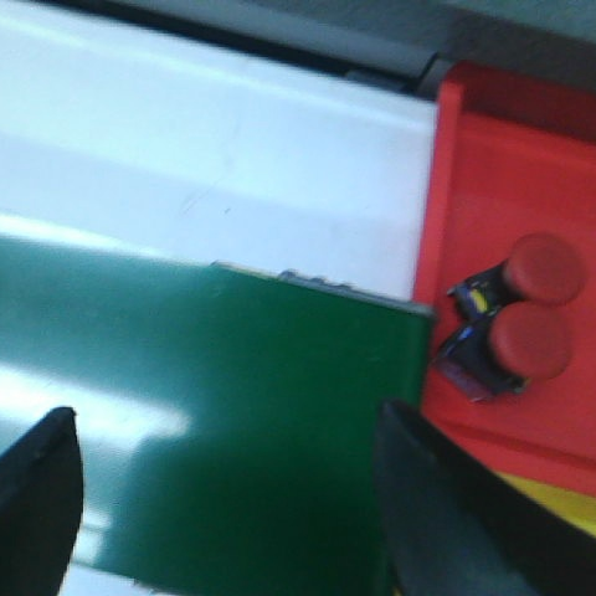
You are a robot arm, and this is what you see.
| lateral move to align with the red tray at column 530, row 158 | Right by 8 in. |
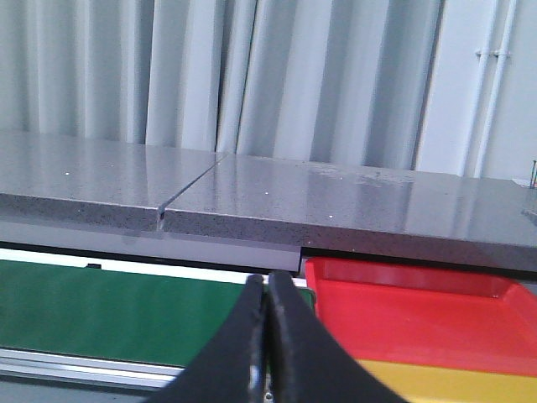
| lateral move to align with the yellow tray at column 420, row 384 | Right by 6 in. |
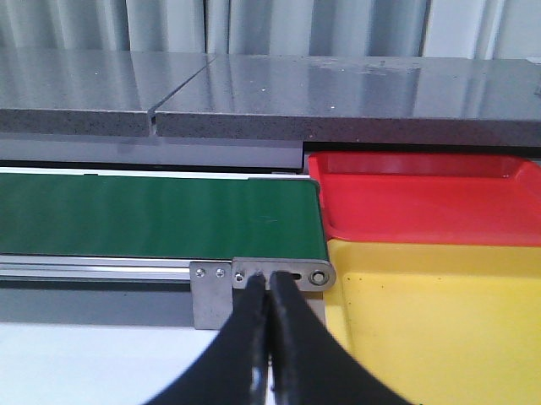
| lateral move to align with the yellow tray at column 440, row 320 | Right by 6 in. |
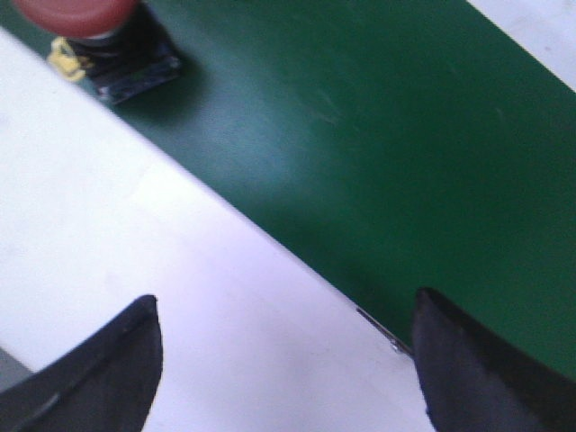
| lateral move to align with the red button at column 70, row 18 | Left by 2 in. |
